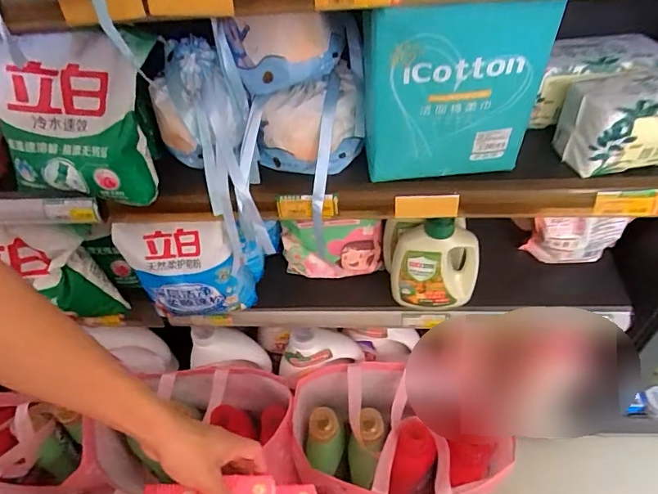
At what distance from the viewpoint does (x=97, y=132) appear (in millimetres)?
621

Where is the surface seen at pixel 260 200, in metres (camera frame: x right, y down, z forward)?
(-0.102, -0.069, 0.689)

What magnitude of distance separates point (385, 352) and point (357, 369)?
0.302 feet

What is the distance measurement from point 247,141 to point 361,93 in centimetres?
17.3

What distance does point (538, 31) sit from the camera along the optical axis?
19.73 inches

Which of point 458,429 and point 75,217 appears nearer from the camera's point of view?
point 75,217

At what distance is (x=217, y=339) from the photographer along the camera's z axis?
0.973m

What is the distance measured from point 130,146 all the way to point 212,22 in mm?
200

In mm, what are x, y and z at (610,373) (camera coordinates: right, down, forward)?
(551, 247, 904)

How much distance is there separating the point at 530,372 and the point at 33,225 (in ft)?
3.179

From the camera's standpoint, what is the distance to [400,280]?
808 mm

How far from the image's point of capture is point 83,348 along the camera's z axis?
39.1 cm

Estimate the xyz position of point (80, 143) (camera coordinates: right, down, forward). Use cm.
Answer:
(-33.6, -14.0, 62.6)

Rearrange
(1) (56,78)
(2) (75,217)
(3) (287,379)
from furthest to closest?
(3) (287,379) → (2) (75,217) → (1) (56,78)

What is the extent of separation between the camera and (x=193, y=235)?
2.489 ft

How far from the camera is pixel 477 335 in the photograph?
3.250 feet

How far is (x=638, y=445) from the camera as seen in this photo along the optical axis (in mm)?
1269

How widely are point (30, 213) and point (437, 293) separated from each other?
672mm

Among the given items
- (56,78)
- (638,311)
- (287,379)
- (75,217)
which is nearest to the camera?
(56,78)

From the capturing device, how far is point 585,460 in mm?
1331

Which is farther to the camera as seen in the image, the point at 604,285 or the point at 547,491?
the point at 547,491

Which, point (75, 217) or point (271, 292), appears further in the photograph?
point (271, 292)

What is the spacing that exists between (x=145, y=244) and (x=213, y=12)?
1.371ft
